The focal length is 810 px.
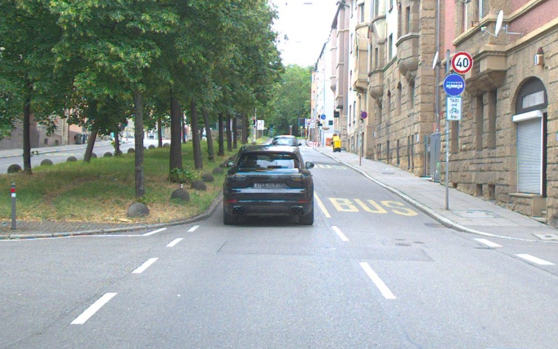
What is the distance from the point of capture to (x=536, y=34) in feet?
66.3

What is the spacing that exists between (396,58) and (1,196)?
3007cm

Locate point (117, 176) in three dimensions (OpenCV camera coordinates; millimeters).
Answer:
(-5358, 56, 26974)

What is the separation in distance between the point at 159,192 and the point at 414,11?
65.5 ft

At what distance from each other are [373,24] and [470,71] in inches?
1059

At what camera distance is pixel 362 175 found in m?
38.1

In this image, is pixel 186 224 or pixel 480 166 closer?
pixel 186 224

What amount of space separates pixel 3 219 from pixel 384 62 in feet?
118

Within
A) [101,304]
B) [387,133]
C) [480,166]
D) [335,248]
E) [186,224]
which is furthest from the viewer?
[387,133]

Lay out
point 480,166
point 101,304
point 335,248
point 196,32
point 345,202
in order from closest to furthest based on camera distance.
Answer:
point 101,304 < point 335,248 < point 196,32 < point 345,202 < point 480,166

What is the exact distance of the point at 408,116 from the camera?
1606 inches

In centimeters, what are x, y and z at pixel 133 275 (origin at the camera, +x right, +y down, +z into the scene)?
(-178, 118, 994)

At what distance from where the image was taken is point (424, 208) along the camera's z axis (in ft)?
75.0

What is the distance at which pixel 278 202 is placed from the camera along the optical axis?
54.1 ft

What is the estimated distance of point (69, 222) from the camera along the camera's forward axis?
17.2 meters

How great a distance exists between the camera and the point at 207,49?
1836cm

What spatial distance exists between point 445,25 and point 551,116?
527 inches

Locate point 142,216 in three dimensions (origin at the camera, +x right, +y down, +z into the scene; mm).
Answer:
(-2940, 858, 17522)

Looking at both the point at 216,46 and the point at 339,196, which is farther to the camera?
the point at 339,196

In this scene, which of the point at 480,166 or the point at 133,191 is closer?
the point at 133,191

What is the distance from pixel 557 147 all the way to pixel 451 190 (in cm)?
936

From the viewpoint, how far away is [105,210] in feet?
60.2

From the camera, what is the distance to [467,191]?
1091 inches
